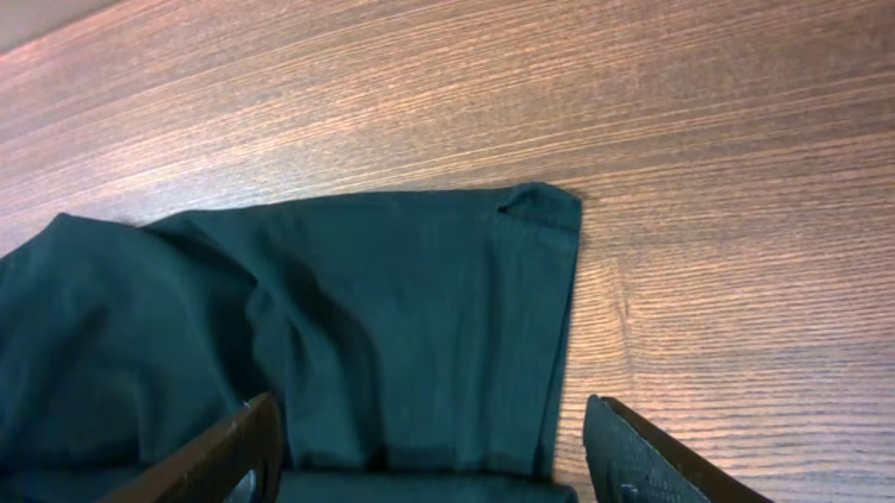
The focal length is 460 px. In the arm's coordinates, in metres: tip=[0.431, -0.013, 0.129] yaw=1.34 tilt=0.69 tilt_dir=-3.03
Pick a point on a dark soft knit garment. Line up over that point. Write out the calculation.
Dark soft knit garment: at (371, 305)
Spot straight below the gripper: (520, 378)
Error right in the image ≈ -0.083 m
Error up in the image ≈ 0.039 m
Image right, in the arm's axes = (cos(yaw), sin(yaw)) = (cos(1.34), sin(1.34)) = (0.229, 0.973)
Image up, in the arm's axes = (-sin(yaw), cos(yaw)) = (-0.973, 0.229)
Move = error right × image right + error up × image up = -0.083 × (0.229, 0.973) + 0.039 × (-0.973, 0.229) = (-0.057, -0.072) m
Target = tip + move = (0.431, -0.013) + (-0.057, -0.072) = (0.374, -0.085) m
Length of the move = √((-0.057)² + (-0.072)²) = 0.092 m
Lined up before the move (within 0.02 m)? 0.092 ≥ 0.02, so no
